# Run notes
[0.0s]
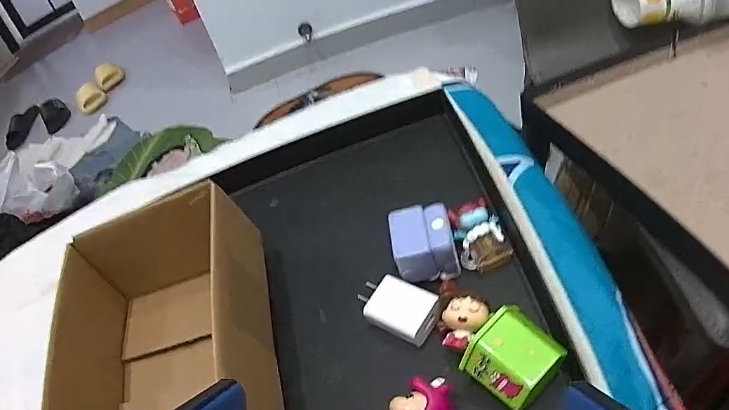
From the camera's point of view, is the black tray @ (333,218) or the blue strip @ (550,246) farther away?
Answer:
It would be the black tray.
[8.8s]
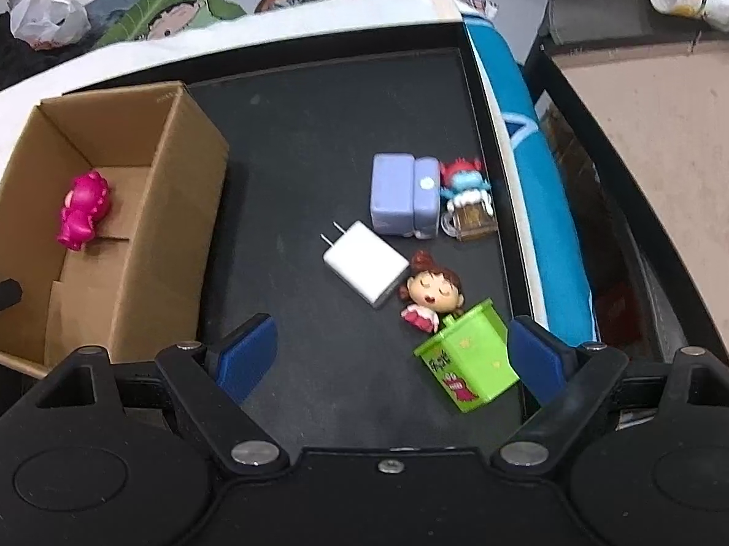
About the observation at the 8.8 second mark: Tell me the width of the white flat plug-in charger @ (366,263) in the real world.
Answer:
5.1 cm, roughly.
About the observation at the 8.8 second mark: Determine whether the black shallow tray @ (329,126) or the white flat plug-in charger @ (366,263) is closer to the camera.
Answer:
The closer one is the white flat plug-in charger.
